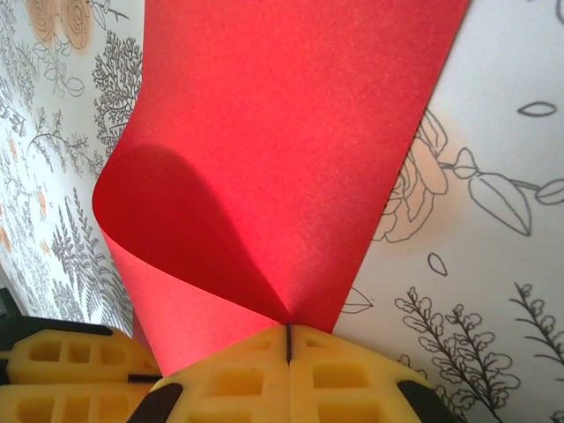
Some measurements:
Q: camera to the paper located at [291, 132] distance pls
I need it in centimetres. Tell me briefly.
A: Estimated at 7.9 cm.
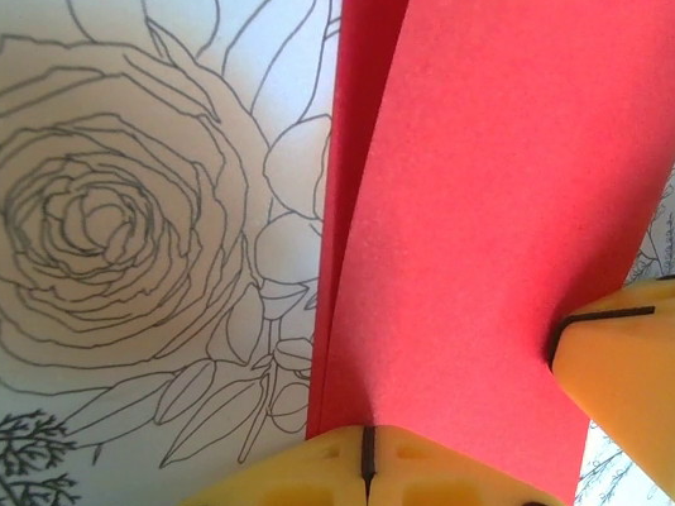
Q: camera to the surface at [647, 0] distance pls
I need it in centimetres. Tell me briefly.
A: Estimated at 9.9 cm.
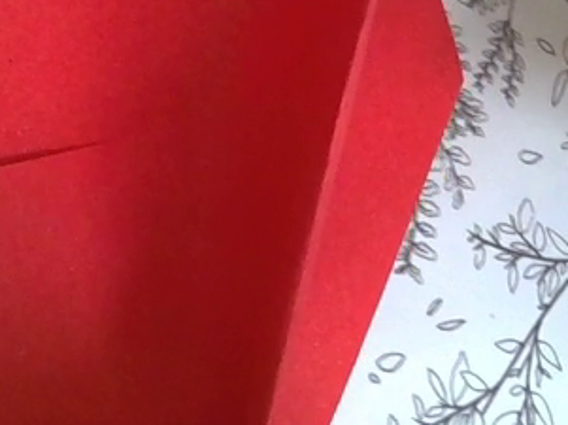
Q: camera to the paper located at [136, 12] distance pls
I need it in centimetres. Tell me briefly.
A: Estimated at 10.4 cm.
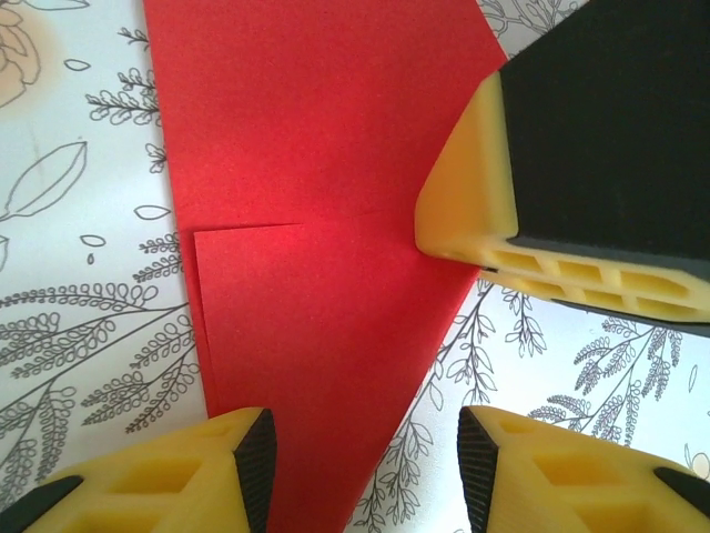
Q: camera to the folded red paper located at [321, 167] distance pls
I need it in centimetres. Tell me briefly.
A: Estimated at 11.4 cm.
